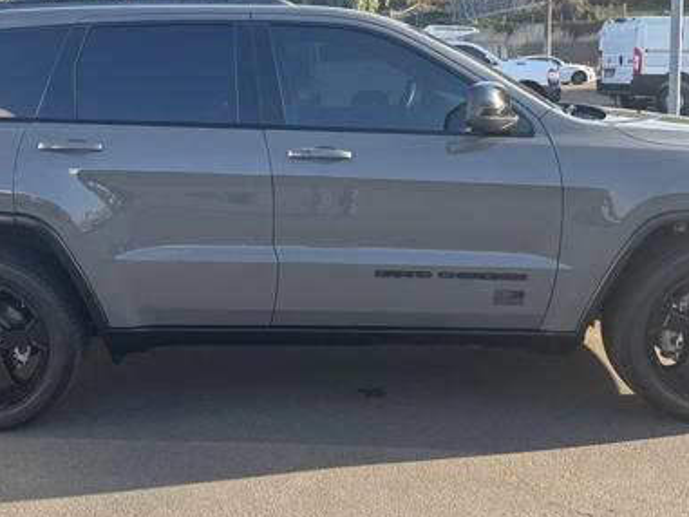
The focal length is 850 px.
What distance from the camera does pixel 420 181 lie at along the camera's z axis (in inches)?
139

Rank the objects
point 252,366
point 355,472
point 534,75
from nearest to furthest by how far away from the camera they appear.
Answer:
point 355,472 < point 252,366 < point 534,75

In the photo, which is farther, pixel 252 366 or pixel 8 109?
pixel 252 366

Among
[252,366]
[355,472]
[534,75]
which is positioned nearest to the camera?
[355,472]

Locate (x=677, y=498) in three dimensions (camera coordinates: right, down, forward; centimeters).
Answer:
(123, 88, 332)

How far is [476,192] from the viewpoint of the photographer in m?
3.55

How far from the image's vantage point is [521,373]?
4520 millimetres

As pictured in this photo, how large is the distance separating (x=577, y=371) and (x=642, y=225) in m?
1.16

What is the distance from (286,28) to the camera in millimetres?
3668

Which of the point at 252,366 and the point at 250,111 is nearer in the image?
the point at 250,111

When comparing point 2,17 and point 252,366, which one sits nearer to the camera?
point 2,17

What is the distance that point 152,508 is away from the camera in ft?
10.5

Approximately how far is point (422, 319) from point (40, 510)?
168cm

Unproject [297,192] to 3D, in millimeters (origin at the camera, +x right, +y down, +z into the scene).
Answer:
(-195, -274, 3513)

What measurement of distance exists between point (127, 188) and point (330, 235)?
87 centimetres

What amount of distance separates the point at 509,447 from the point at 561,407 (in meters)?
0.52

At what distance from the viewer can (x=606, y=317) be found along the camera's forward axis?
151 inches

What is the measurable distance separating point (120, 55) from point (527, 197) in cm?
185

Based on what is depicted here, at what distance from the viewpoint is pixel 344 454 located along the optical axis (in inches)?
142

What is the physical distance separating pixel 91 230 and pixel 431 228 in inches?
56.0

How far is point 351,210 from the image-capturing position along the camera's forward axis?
3.53 metres

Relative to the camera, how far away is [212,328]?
12.2ft

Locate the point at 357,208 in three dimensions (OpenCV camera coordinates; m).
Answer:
(0.05, -0.21, 3.53)
